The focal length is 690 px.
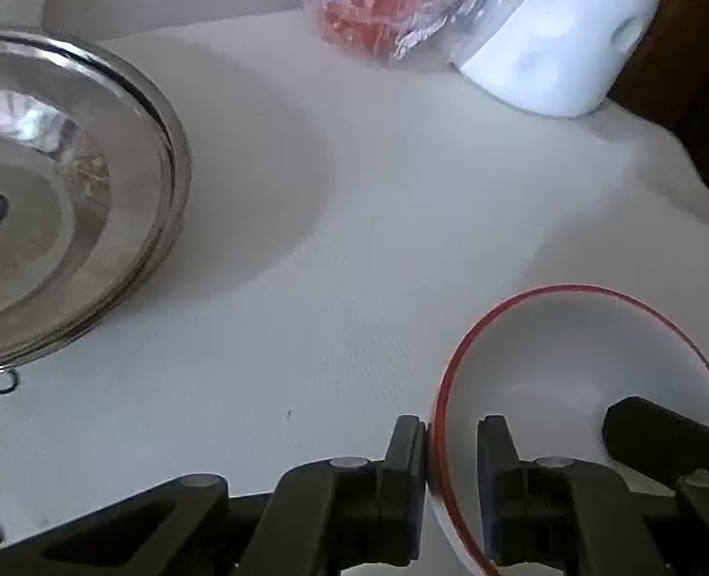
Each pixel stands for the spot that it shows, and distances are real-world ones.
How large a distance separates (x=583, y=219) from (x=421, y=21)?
129 millimetres

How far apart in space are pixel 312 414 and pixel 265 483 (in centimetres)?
2.9

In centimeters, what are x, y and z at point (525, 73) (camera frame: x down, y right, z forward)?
(-11.7, 9.1, 35.4)

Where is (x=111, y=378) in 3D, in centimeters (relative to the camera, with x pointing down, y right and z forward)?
(2.8, -7.5, 20.0)

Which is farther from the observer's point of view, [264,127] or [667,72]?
[667,72]

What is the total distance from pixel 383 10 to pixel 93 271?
0.681 feet

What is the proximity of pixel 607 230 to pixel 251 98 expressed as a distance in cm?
18.3

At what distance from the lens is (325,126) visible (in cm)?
31.1

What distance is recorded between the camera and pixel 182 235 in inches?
9.61

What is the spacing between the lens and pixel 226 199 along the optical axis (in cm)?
26.3

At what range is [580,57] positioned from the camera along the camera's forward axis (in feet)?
1.117

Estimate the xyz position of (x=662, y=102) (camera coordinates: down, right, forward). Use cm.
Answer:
(-15.5, 25.3, 51.6)

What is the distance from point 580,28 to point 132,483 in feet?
0.980

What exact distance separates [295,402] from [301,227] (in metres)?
0.077

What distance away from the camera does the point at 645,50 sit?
0.418 m

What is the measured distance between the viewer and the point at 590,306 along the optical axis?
0.542ft

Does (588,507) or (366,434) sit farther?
(366,434)

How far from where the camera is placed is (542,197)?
0.325 meters

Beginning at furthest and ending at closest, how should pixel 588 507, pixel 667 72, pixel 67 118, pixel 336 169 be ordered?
pixel 667 72, pixel 336 169, pixel 67 118, pixel 588 507

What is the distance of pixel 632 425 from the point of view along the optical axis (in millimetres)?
168

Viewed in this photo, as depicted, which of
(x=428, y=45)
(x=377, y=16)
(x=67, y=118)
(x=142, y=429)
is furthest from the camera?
(x=428, y=45)

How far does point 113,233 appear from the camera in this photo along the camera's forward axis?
0.667 feet

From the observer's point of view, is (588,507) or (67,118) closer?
(588,507)
